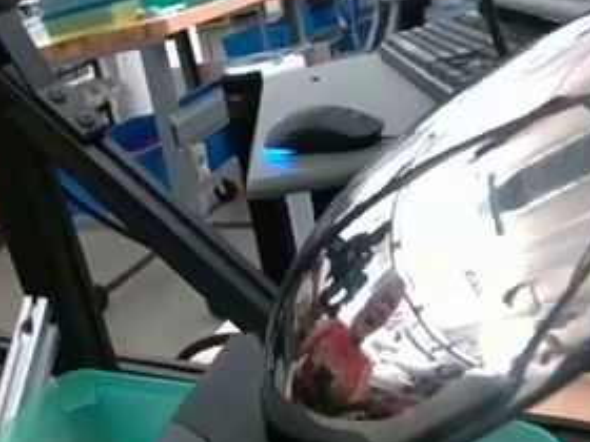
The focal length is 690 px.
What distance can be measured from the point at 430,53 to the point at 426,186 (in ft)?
2.745

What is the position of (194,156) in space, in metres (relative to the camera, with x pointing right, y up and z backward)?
(-0.314, 0.198, -2.107)

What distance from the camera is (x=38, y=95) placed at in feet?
1.067

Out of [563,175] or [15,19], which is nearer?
[563,175]

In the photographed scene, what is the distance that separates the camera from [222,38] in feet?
10.723

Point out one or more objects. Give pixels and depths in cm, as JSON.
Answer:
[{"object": "spoon", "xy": [559, 205], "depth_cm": 7.4}]

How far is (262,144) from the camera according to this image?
74.0 centimetres

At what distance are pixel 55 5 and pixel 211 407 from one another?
78.97 inches

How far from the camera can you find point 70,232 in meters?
0.371

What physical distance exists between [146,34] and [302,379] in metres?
1.853

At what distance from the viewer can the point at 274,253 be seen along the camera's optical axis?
4.219ft

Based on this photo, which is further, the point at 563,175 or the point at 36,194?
the point at 36,194

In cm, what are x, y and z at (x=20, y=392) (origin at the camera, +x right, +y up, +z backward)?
(-15.2, -9.5, -35.9)

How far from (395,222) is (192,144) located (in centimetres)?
197.3

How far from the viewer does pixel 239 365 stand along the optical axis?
9.1 centimetres

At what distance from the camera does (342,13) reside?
5051 mm

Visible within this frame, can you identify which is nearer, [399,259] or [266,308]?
[399,259]

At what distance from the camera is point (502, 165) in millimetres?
81
